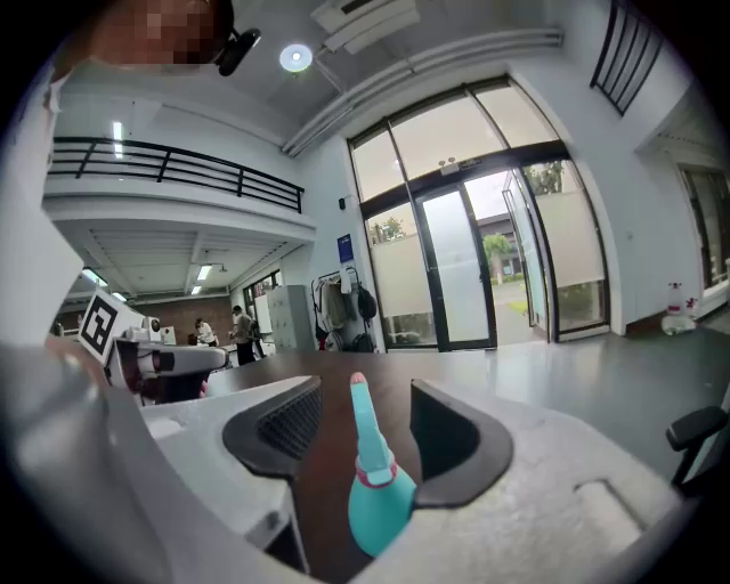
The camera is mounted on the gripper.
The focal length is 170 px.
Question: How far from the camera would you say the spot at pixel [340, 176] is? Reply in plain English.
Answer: Estimated at 9.1ft.

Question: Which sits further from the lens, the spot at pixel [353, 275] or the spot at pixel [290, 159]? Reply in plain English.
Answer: The spot at pixel [290, 159], I'd say.

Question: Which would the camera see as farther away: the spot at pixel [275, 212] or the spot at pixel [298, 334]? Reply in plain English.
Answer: The spot at pixel [298, 334] is the farther one.

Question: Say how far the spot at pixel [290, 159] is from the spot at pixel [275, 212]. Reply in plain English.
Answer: Just about 6.4ft.

